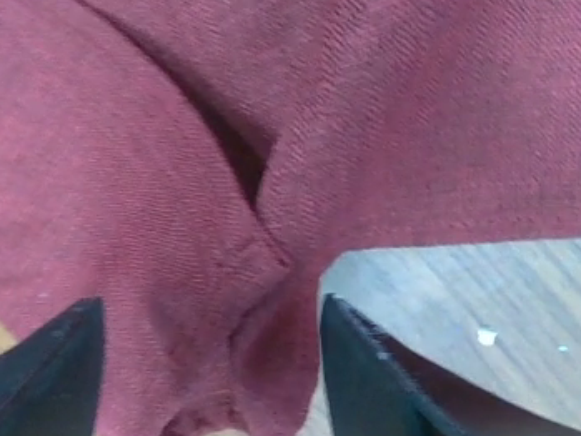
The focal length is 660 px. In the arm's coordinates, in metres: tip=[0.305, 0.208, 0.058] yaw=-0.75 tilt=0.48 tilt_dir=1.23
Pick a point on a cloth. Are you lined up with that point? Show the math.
Cloth: at (160, 64)
Going straight down, the gripper lands at: (238, 240)
Offset right in the image ≈ -0.024 m
Offset up in the image ≈ 0.046 m
Image right, in the arm's axes = (cos(yaw), sin(yaw)) = (cos(-0.75), sin(-0.75)) = (0.732, -0.682)
Image up, in the arm's axes = (-sin(yaw), cos(yaw)) = (0.682, 0.732)
Move = offset right × image right + offset up × image up = -0.024 × (0.732, -0.682) + 0.046 × (0.682, 0.732) = (0.014, 0.050) m
Target = tip + move = (0.305, 0.208) + (0.014, 0.050) = (0.319, 0.258) m
Distance to move = √(0.014² + 0.050²) = 0.052 m
Lined up (within 0.02 m)? 0.052 ≥ 0.02, so no
